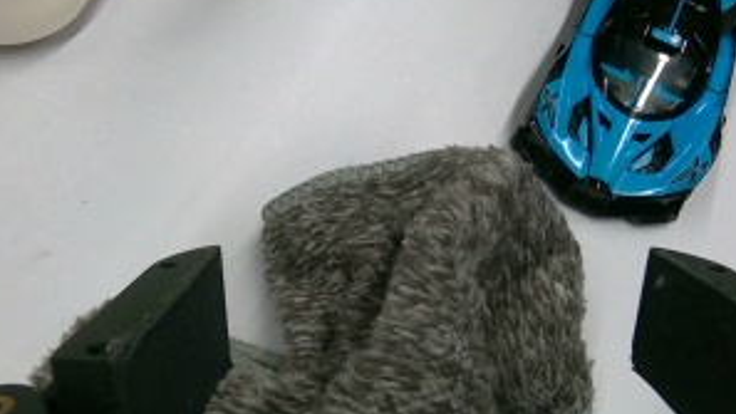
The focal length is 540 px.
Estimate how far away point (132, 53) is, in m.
0.214
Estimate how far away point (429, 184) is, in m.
0.154
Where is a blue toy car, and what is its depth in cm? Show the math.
Pixel: (615, 137)
Endpoints: (577, 27), (724, 105)
Size in pixels = sqrt((724 - 577)**2 + (105 - 27)**2) = 166 px
Real size ~ 6.2 cm
Depth = focal length * real size / size in pixels = 540 * 6.2 / 166 = 20.2 cm
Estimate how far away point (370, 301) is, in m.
0.133
